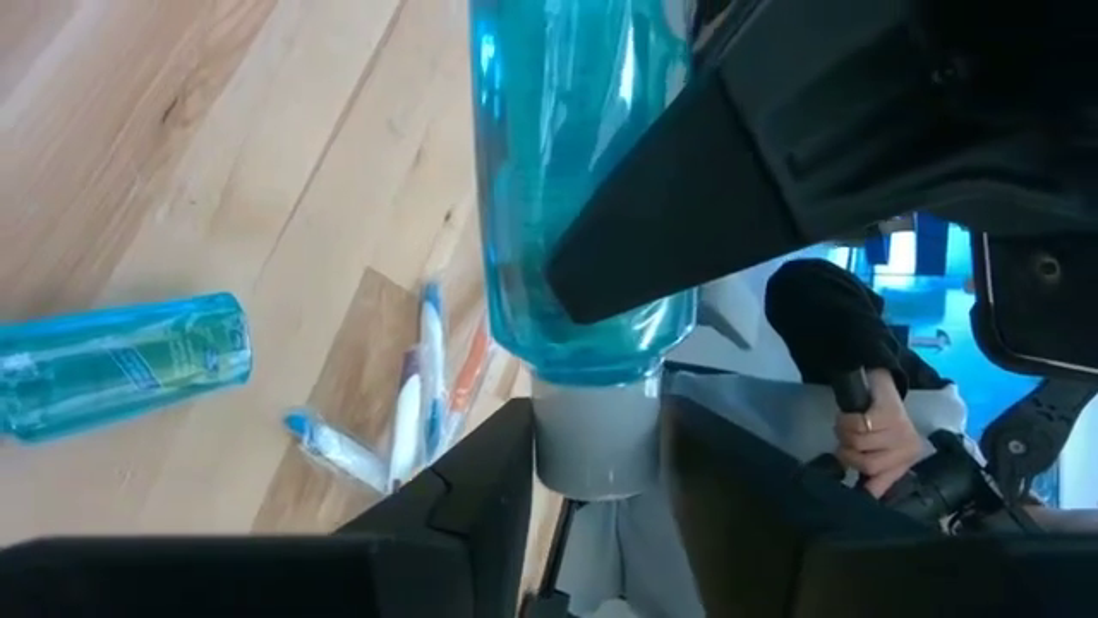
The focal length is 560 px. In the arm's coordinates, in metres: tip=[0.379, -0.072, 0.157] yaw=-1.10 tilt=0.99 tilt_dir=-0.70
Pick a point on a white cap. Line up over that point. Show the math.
White cap: pixel (596, 421)
Going straight down, the gripper lands at: (239, 365)
Gap right in the picture ≈ -0.013 m (as if seen from straight overhead; perspective puts the point's pixel right of the landing spot)
Gap up in the picture ≈ 0.001 m
Picture right, in the arm's axes = (cos(yaw), sin(yaw)) = (cos(-1.10), sin(-1.10)) = (0.454, -0.891)
Picture up, in the arm's axes = (-sin(yaw), cos(yaw)) = (0.891, 0.454)
Move = gap right × picture right + gap up × picture up = -0.013 × (0.454, -0.891) + 0.001 × (0.891, 0.454) = (-0.005, 0.012) m
Goal = tip + move = (0.379, -0.072) + (-0.005, 0.012) = (0.374, -0.060) m
Distance to move = √((-0.005)² + 0.012²) = 0.013 m
Already lined up (within 0.02 m)? 0.013 < 0.02, so yes
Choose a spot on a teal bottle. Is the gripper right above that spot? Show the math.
Teal bottle: pixel (96, 366)
Going straight down, the gripper lands at: (239, 365)
Gap right in the picture ≈ -0.042 m
Gap up in the picture ≈ 0.003 m
Picture right, in the arm's axes = (cos(yaw), sin(yaw)) = (cos(-1.10), sin(-1.10)) = (0.454, -0.891)
Picture up, in the arm's axes = (-sin(yaw), cos(yaw)) = (0.891, 0.454)
Move = gap right × picture right + gap up × picture up = -0.042 × (0.454, -0.891) + 0.003 × (0.891, 0.454) = (-0.016, 0.039) m
Goal = tip + move = (0.379, -0.072) + (-0.016, 0.039) = (0.363, -0.033) m
Distance to move = √((-0.016)² + 0.039²) = 0.042 m
Lined up (within 0.02 m)? 0.042 ≥ 0.02, so no
